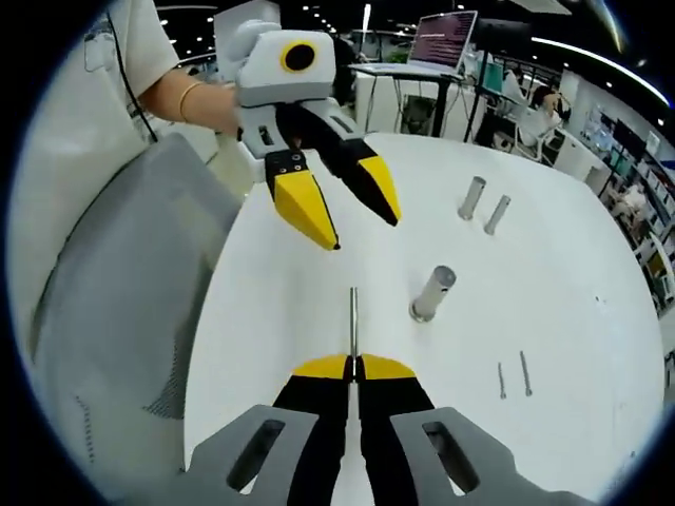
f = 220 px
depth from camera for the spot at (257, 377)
The spot at (257, 377) sits about 162 mm away.
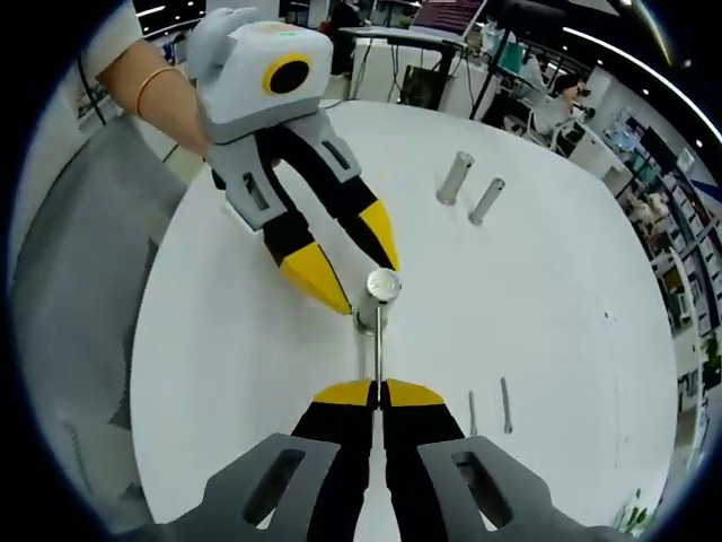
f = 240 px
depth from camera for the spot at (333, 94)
The spot at (333, 94) sits about 2074 mm away.
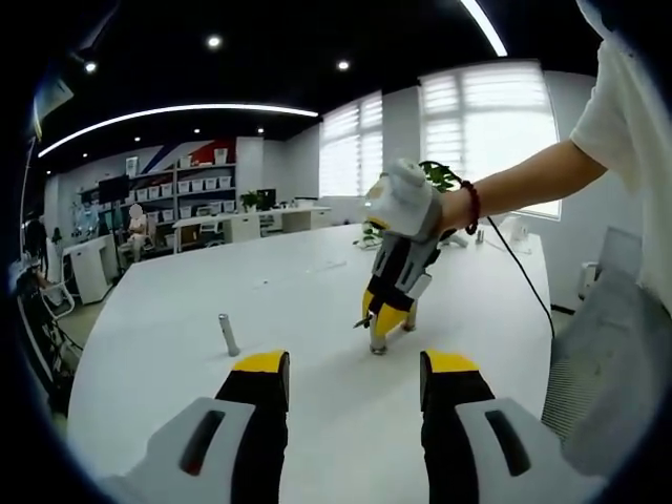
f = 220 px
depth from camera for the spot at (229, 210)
The spot at (229, 210) sits about 4517 mm away.
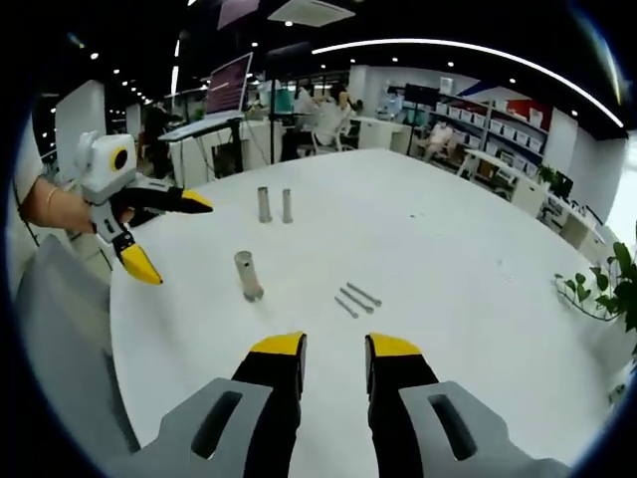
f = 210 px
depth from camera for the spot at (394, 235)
The spot at (394, 235) sits about 371 mm away.
